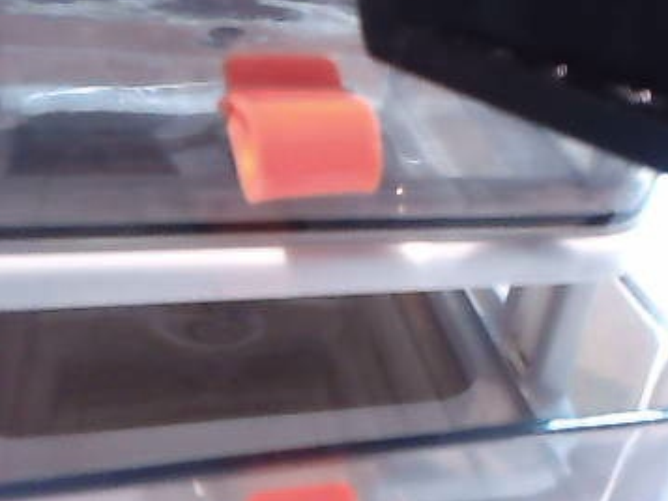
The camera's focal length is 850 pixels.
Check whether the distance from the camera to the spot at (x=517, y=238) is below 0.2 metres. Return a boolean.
true
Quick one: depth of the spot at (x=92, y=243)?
Around 12.2 centimetres.
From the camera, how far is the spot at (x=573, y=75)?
9.1 centimetres from the camera.
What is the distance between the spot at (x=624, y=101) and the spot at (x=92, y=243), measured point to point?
I'd say 7.5 centimetres.
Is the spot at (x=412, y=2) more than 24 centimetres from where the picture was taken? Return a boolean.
false
